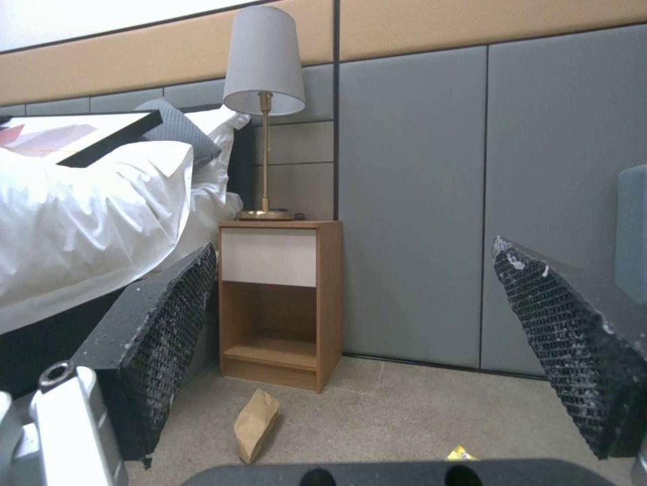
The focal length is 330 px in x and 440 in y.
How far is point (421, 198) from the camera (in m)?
1.236
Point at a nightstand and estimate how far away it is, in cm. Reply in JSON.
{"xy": [279, 304], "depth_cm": 141.1}
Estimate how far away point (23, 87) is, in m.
1.785
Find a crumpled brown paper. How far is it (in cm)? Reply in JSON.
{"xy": [255, 424], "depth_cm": 80.1}
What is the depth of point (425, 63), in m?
1.210
